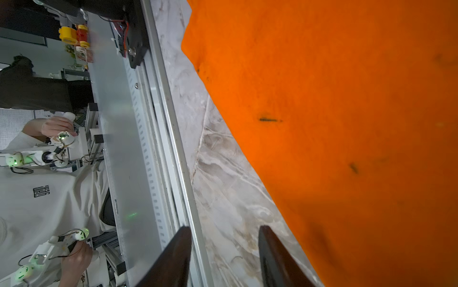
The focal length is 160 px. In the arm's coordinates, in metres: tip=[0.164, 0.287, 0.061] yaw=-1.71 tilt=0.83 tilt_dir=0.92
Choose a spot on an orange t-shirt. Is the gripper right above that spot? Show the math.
Orange t-shirt: pixel (330, 81)
Where the gripper would land: (268, 205)
Error right in the image ~ 0.044 m
Error up in the image ~ 0.078 m
Image right, in the arm's axes = (cos(yaw), sin(yaw)) = (cos(-1.71), sin(-1.71)) = (-0.139, -0.990)
Image up, in the arm's axes = (-sin(yaw), cos(yaw)) = (0.990, -0.139)
Move = error right * image right + error up * image up = 0.044 * (-0.139, -0.990) + 0.078 * (0.990, -0.139) = (0.071, -0.054) m
Goal = tip + move = (0.164, 0.287) + (0.071, -0.054) = (0.235, 0.233) m
Distance to move = sqrt(0.071**2 + (-0.054)**2) = 0.089 m
Lined up (within 0.02 m)? 0.089 >= 0.02, so no
